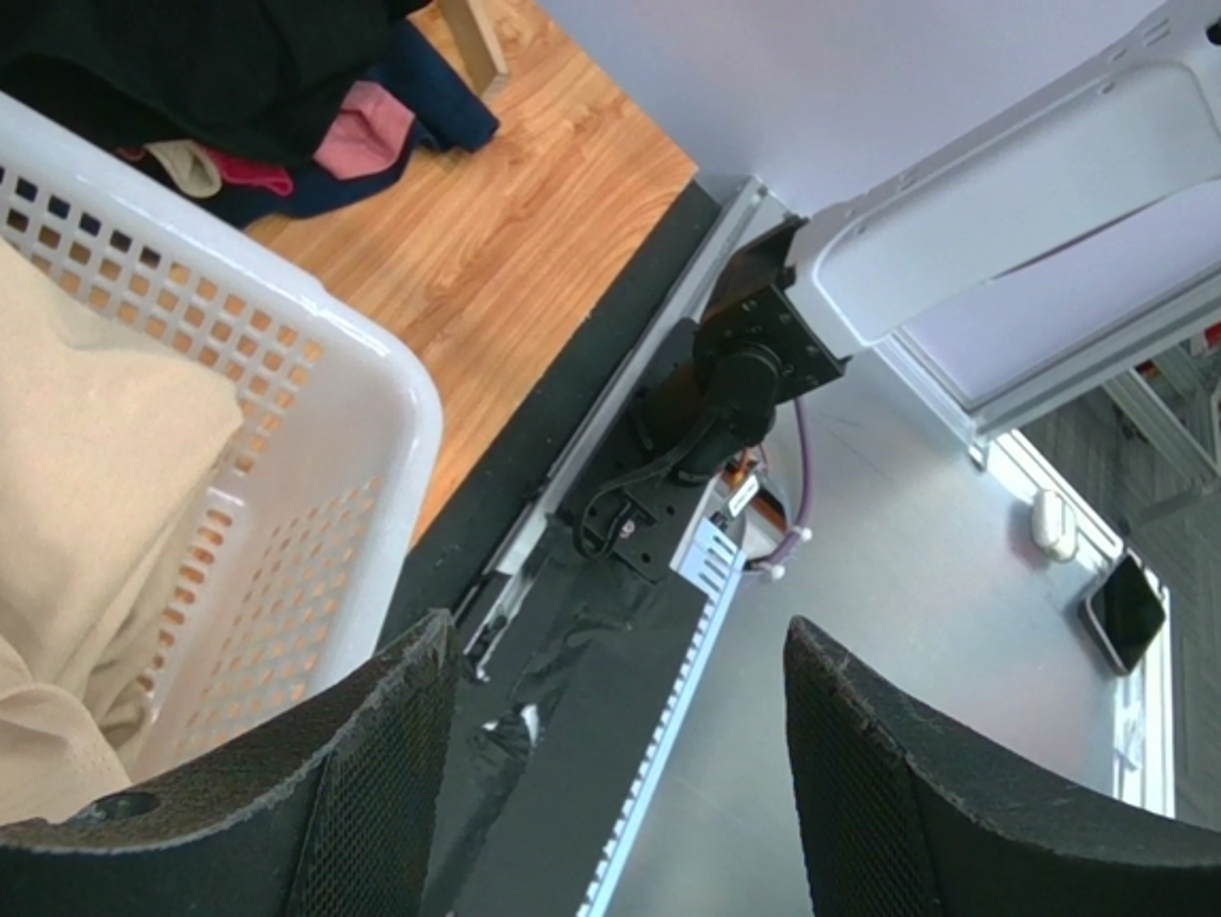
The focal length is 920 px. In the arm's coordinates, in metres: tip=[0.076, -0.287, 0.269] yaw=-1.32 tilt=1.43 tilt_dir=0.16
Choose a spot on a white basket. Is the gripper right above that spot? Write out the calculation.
White basket: at (273, 618)
Going straight down, the gripper lands at: (220, 857)
Gap right in the image ≈ -0.009 m (as if seen from straight overhead; perspective puts the point's pixel right of the landing spot)
Gap up in the image ≈ 0.077 m
Image right, in the arm's axes = (cos(yaw), sin(yaw)) = (cos(-1.32), sin(-1.32)) = (0.248, -0.969)
Image up, in the arm's axes = (-sin(yaw), cos(yaw)) = (0.969, 0.248)
Move = gap right · image right + gap up · image up = -0.009 · (0.248, -0.969) + 0.077 · (0.969, 0.248) = (0.072, 0.028) m
Goal = tip + move = (0.076, -0.287) + (0.072, 0.028) = (0.148, -0.259) m
Distance to move = √(0.072² + 0.028²) = 0.077 m
Lined up (within 0.02 m)? 0.077 ≥ 0.02, so no
